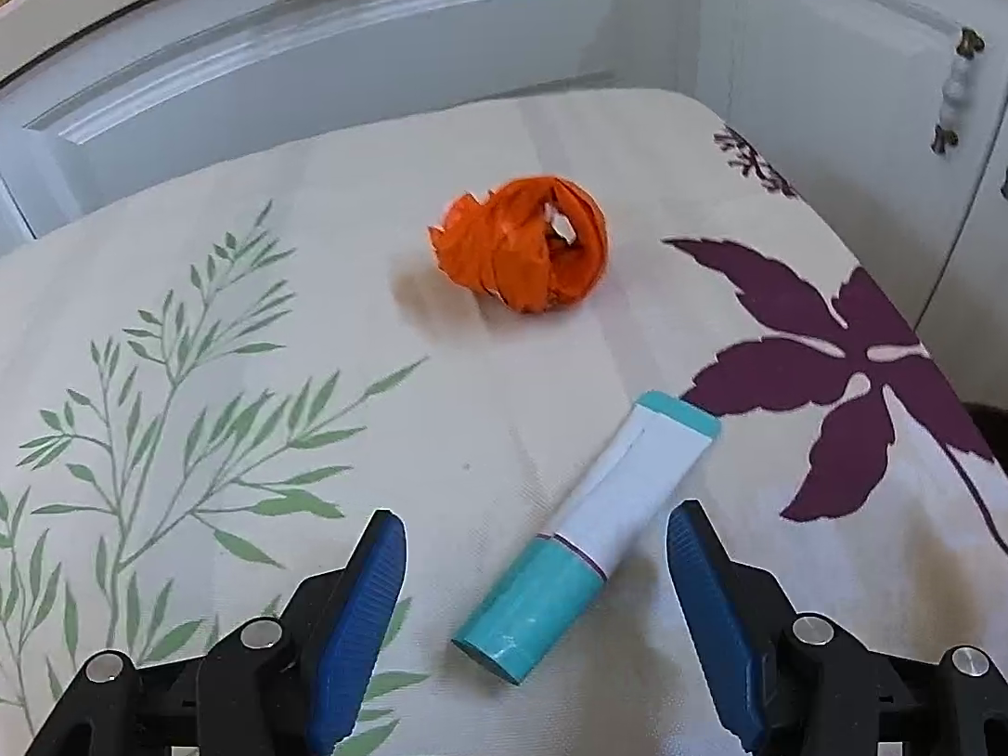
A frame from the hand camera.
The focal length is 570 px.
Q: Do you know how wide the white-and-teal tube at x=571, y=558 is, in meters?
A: 0.018m
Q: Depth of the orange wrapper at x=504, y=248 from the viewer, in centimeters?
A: 16.1cm
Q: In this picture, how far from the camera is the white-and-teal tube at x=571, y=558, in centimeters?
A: 11.9cm
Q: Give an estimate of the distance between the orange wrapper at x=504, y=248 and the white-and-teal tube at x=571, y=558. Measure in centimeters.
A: 8.9cm
